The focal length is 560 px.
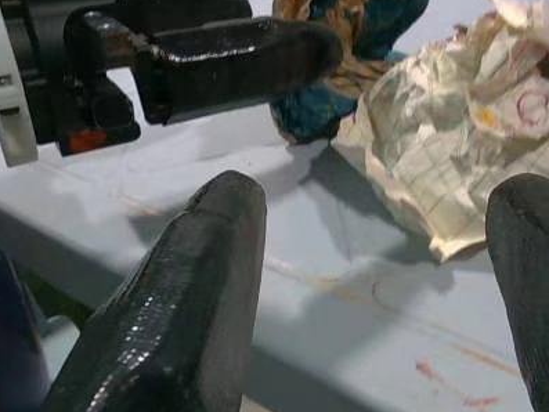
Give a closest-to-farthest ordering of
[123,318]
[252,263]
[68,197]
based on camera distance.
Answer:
[123,318]
[252,263]
[68,197]

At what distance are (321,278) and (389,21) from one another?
0.511ft

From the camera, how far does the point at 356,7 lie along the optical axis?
0.907 feet

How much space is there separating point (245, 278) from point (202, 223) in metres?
0.013

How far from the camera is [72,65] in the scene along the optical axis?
0.184 meters

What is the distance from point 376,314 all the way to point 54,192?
0.190m

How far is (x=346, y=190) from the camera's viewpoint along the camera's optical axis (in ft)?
0.859

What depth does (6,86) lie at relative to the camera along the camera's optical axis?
0.567 feet

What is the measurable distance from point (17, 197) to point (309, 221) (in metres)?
0.163

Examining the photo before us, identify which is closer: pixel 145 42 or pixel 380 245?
pixel 145 42

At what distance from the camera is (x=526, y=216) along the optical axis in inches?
3.33

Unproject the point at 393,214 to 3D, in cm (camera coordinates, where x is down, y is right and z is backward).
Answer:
(0.4, 4.9, -22.9)

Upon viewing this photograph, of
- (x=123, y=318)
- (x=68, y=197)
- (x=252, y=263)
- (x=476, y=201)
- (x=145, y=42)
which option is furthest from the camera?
(x=68, y=197)

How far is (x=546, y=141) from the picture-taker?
0.717 ft

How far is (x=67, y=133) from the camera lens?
0.193 m

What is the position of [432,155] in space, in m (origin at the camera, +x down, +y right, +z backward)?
(-0.021, 0.067, -0.232)

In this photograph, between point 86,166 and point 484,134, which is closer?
point 484,134

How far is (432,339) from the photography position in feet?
0.618

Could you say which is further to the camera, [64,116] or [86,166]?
[86,166]

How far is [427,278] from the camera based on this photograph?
0.211m

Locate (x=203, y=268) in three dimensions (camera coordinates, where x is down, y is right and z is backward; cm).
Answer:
(0.8, -0.9, -7.0)

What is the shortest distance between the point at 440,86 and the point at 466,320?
108mm

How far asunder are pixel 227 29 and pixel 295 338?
10.7 centimetres
